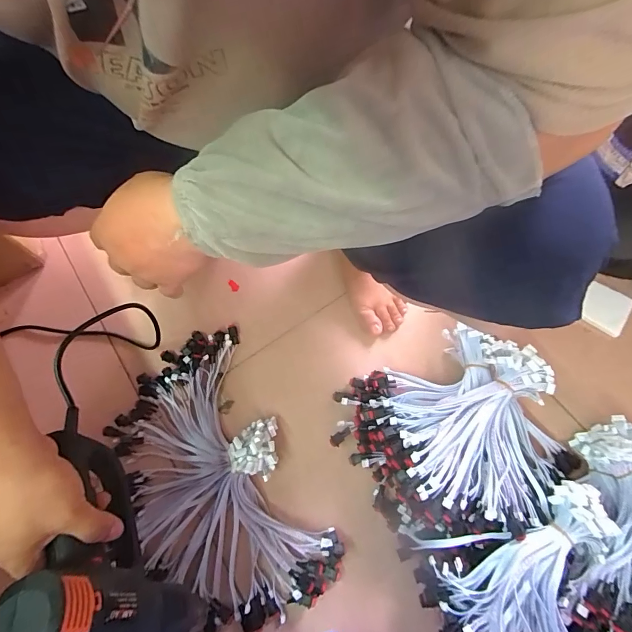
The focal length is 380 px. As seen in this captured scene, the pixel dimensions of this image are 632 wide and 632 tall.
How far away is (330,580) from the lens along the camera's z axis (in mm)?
475

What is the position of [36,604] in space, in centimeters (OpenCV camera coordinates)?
(-19.8, 20.4, 27.5)

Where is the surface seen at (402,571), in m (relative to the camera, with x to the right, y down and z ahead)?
(0.108, 0.320, 0.484)

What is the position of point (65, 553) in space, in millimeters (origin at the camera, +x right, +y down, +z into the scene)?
(-206, 194, 317)

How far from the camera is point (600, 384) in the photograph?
1.840ft

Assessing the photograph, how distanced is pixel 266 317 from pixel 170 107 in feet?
1.221

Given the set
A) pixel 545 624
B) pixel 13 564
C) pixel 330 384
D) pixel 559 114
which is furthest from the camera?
pixel 330 384

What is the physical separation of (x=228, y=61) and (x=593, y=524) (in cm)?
55.3

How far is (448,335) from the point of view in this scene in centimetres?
56.6

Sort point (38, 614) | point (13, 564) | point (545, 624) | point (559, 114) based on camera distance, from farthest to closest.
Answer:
point (545, 624)
point (13, 564)
point (38, 614)
point (559, 114)

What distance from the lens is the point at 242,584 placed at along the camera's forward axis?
1.582 ft

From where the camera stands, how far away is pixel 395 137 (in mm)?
178

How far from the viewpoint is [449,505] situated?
41.8 centimetres

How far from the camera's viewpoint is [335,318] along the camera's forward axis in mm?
612

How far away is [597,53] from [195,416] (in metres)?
0.558

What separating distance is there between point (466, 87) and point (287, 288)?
0.474 metres

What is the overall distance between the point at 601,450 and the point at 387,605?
324 millimetres

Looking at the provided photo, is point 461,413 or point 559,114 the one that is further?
point 461,413

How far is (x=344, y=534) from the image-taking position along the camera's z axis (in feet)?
1.641

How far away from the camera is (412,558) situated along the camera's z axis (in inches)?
19.02

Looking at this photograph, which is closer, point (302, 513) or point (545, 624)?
point (545, 624)

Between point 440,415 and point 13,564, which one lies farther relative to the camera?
point 440,415

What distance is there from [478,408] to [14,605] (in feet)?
1.544
